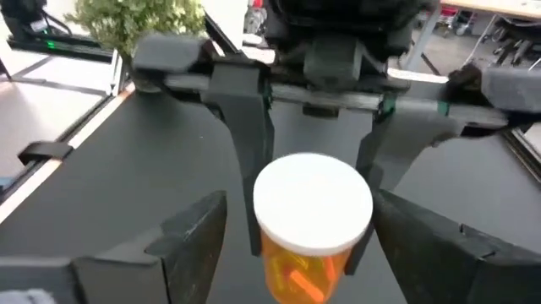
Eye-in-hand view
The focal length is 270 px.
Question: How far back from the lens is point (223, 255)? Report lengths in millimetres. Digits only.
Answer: 285

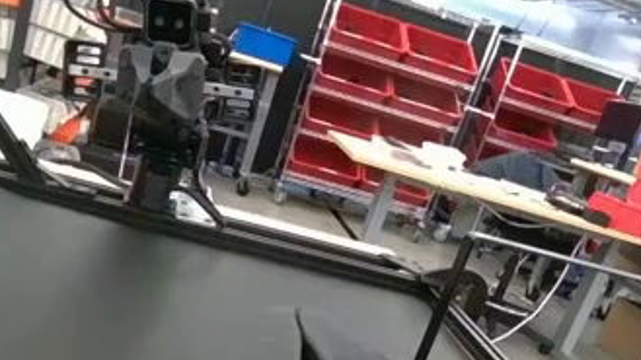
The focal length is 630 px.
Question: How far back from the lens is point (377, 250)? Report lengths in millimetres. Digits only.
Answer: 898

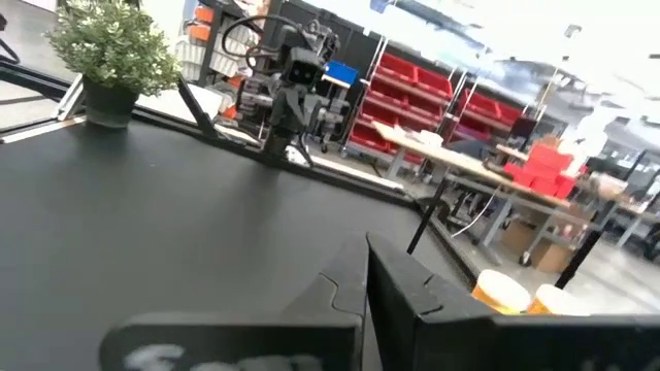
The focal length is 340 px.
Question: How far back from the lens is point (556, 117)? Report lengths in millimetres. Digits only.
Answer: 4837

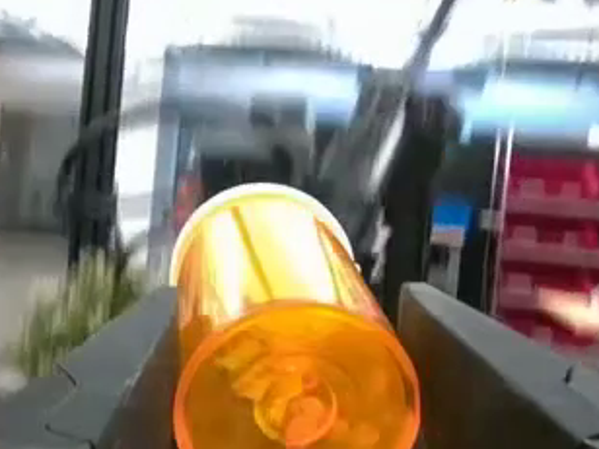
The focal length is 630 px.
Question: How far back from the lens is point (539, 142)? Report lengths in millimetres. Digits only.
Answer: 4199

